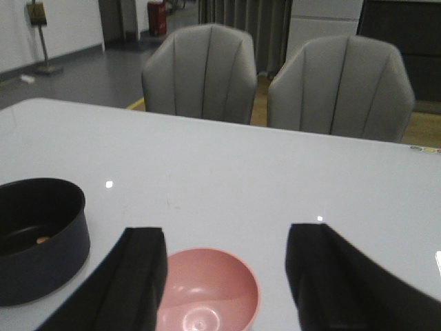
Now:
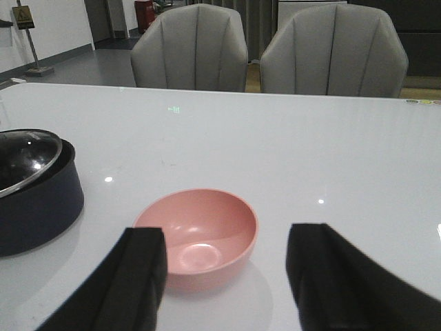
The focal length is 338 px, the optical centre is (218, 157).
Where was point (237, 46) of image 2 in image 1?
[246, 72]
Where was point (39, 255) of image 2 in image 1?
[45, 305]
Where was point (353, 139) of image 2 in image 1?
[355, 190]
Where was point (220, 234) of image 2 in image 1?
[221, 295]
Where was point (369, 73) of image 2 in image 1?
[376, 108]
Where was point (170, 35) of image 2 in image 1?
[181, 55]
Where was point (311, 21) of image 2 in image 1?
[321, 53]
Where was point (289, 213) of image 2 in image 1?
hidden
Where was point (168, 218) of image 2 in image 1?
[171, 279]
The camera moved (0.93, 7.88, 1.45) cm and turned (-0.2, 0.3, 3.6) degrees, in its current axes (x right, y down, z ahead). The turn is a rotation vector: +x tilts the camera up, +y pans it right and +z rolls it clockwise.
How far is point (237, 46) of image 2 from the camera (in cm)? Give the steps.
Match in image 1: (246, 72)
Lens distortion: small
Without the rotation = (246, 72) rotated by (0.2, -0.3, -3.6) degrees = (239, 69)
Shift in y = 69 - 46 = 23 px
Pixels from centre = 69 - 157 = -88 px
Depth = (focal length · move down - pixels from centre · move ahead) / shift = (338 · 7.88 - (-88) · 1.45) / 23 = (2663.44 - (-127.6)) / 23 = 2791.04 / 23 = 121.3 cm
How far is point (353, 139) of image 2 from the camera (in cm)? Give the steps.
Match in image 1: (355, 190)
Lens distortion: small
Without the rotation = (355, 190) rotated by (0.2, -0.3, -3.6) degrees = (355, 180)
Shift in y = 180 - 139 = 41 px
Pixels from centre = 180 - 157 = 23 px
Depth = (focal length · move down - pixels from centre · move ahead) / shift = (338 · 7.88 - 23 · 1.45) / 41 = (2663.44 - 33.35) / 41 = 2630.09 / 41 = 64.1 cm
